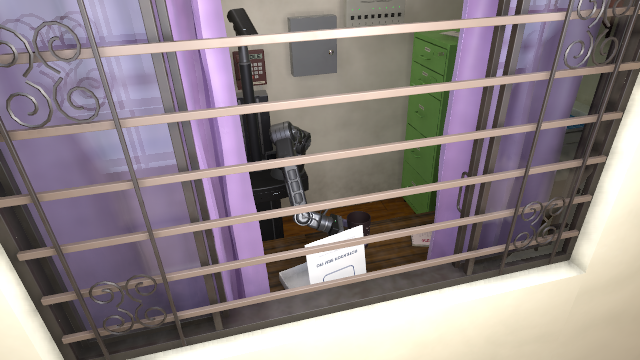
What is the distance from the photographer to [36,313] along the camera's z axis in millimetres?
858

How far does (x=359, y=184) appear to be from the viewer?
3277 mm

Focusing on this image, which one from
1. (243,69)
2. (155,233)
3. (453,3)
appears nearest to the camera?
(155,233)

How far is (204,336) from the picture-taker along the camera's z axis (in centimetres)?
102.2

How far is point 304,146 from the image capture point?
1859 mm

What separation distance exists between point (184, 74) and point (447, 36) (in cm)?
212.7

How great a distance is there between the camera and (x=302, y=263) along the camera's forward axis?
1.634 meters

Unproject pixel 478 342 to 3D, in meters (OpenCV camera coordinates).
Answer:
(0.495, 0.507, 1.244)

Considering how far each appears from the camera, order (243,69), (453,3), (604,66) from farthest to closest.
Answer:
(453,3), (243,69), (604,66)

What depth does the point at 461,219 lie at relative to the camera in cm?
103.5

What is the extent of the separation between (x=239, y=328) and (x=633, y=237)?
1167mm

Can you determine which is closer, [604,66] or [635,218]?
[604,66]

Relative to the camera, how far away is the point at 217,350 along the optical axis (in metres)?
1.010

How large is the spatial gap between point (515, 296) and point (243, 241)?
31.96 inches

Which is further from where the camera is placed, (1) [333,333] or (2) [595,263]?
(2) [595,263]

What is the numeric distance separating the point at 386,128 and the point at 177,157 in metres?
2.467

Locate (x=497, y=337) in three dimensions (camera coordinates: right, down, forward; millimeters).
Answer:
(560, 497, 1257)

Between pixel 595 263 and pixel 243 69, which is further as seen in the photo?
pixel 243 69

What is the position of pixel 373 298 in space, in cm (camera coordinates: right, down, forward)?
(14.9, 33.1, 111.3)

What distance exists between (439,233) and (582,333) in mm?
603

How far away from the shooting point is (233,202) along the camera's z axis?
104.6cm

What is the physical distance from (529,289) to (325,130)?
2.002 m

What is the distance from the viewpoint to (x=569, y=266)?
123.4 centimetres
